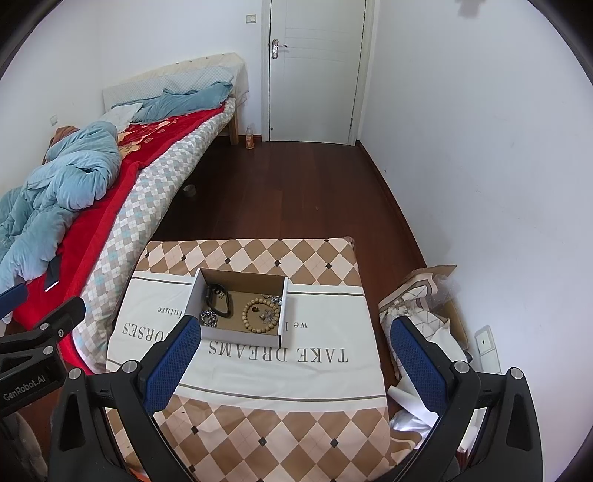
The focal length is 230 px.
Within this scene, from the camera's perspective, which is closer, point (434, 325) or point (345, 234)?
point (434, 325)

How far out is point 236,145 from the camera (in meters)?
2.009

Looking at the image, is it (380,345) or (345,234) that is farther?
(345,234)

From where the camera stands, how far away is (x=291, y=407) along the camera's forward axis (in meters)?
0.330

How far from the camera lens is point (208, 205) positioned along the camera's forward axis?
1379mm

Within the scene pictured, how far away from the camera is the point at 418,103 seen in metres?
0.939

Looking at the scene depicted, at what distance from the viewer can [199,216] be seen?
1.307 m

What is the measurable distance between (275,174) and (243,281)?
1356 mm

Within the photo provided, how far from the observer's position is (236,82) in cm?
151.2

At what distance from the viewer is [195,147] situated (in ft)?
3.344

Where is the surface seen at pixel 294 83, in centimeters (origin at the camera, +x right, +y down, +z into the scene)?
(-0.2, -150.0, 164.2)

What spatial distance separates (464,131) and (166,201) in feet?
4.017

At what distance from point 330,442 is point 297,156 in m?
1.967

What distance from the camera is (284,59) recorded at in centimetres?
144.9

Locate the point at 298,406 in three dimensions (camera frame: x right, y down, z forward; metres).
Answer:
(0.006, 0.268, 0.332)

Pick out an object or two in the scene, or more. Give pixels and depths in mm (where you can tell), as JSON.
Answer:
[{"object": "box", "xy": [237, 336], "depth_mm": 368}, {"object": "table", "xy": [259, 379], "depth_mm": 363}, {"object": "bead bracelet", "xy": [259, 315]}, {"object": "chain", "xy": [209, 318]}]

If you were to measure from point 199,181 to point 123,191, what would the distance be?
0.983 metres

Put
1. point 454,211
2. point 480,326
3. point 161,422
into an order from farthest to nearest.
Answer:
point 454,211 > point 480,326 > point 161,422
